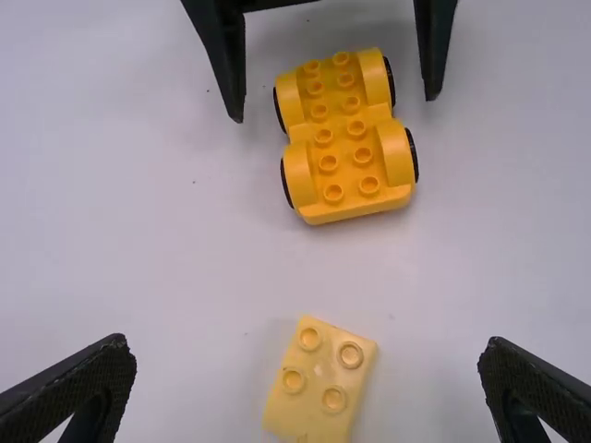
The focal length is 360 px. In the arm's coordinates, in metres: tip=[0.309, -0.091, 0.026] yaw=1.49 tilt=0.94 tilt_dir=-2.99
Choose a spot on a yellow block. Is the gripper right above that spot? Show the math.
Yellow block: at (315, 397)
Spot straight below the gripper: (341, 367)
Offset right in the image ≈ -0.010 m
Offset up in the image ≈ -0.010 m
Image right, in the arm's axes = (cos(yaw), sin(yaw)) = (cos(1.49), sin(1.49)) = (0.081, 0.997)
Image up, in the arm's axes = (-sin(yaw), cos(yaw)) = (-0.997, 0.081)
Move = offset right × image right + offset up × image up = -0.010 × (0.081, 0.997) + (-0.010) × (-0.997, 0.081) = (0.009, -0.011) m
New position = tip + move = (0.309, -0.091) + (0.009, -0.011) = (0.318, -0.102) m
Length of the move = √(0.009² + (-0.011)²) = 0.014 m
Lined up (within 0.02 m)? 0.014 < 0.02, so yes
